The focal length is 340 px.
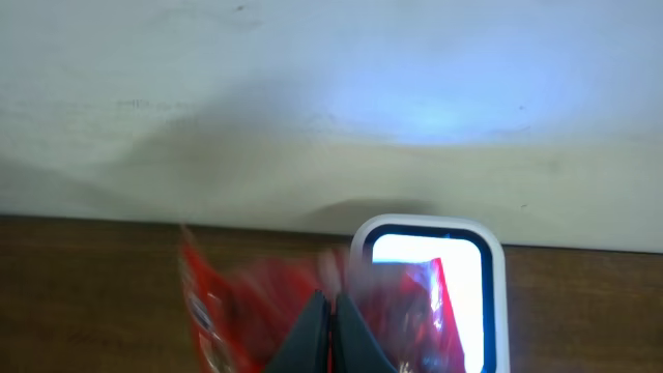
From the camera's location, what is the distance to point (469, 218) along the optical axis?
27.1cm

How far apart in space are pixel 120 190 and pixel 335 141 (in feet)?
0.684

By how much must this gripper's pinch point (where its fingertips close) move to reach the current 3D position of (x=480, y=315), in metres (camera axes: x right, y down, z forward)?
(0.083, 0.035, 0.087)

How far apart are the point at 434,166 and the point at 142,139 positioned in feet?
0.700

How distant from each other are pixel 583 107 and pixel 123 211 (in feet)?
1.245

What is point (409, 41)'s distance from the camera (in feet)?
0.550

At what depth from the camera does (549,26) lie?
0.154 meters

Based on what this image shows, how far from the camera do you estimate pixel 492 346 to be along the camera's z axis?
175 millimetres

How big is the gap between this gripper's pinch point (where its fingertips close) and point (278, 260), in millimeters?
218

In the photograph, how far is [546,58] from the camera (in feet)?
0.542

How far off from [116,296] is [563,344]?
0.362m

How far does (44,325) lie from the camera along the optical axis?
0.947ft

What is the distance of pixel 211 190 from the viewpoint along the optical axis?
0.938ft

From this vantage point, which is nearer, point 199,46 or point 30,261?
point 199,46

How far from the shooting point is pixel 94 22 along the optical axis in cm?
18.1

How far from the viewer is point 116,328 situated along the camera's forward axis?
28.0 centimetres

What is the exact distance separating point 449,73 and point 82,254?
366 mm

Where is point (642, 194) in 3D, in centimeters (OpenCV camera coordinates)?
(21.8, 0.6, 23.1)

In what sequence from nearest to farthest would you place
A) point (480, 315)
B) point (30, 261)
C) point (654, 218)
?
point (480, 315) → point (654, 218) → point (30, 261)

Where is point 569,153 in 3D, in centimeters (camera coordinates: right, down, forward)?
(15.3, -2.0, 21.2)

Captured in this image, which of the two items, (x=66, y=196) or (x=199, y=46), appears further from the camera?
(x=66, y=196)

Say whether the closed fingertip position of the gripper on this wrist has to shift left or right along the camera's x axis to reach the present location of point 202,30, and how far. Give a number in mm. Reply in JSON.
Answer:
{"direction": "left", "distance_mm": 67}

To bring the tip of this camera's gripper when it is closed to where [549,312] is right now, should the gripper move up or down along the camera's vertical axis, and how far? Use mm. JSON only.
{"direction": "down", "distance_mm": 61}

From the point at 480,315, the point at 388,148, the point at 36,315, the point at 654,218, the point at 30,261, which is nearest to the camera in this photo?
the point at 480,315

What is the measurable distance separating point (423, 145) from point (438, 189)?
0.151ft

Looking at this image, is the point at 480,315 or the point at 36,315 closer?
the point at 480,315

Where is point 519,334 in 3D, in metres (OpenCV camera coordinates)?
(0.140, 0.109, 0.245)
